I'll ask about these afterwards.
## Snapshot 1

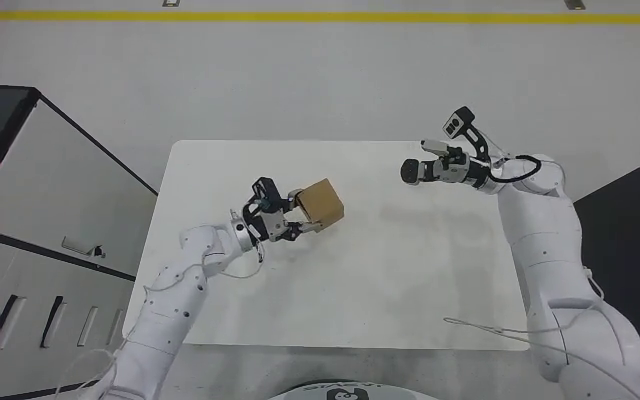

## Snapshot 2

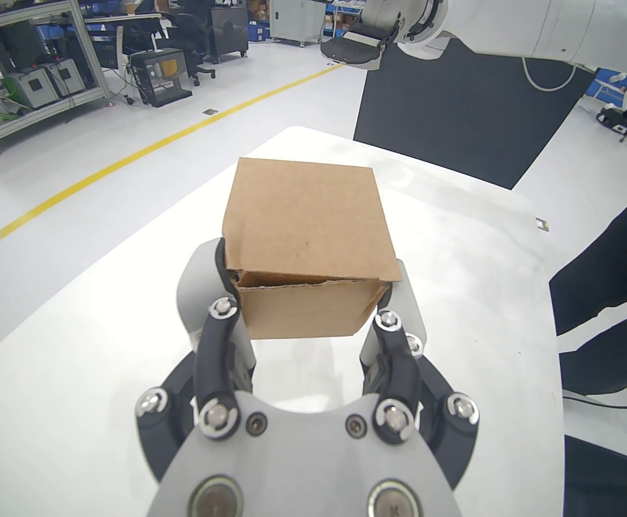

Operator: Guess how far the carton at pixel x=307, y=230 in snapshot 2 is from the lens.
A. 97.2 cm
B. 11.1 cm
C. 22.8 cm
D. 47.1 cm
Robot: B
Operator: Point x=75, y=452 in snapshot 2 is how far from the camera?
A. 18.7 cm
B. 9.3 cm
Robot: A
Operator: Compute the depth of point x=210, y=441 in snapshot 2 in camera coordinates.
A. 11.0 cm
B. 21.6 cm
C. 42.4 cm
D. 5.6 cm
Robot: D
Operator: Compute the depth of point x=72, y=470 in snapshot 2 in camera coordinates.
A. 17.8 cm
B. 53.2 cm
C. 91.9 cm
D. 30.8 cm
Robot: A
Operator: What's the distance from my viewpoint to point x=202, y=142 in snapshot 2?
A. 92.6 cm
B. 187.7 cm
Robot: B
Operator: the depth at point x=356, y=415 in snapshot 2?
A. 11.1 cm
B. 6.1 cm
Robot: B
